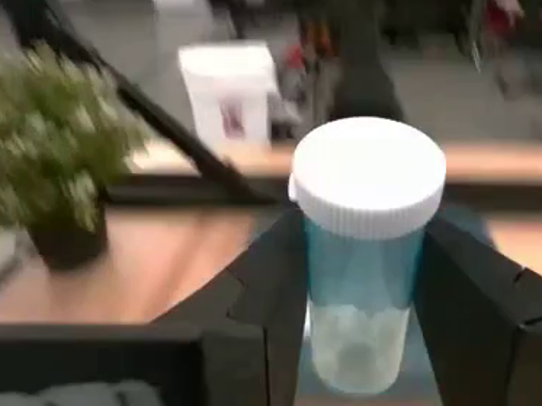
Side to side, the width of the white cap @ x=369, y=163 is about 2.3 cm.
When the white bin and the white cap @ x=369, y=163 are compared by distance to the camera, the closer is the white cap.
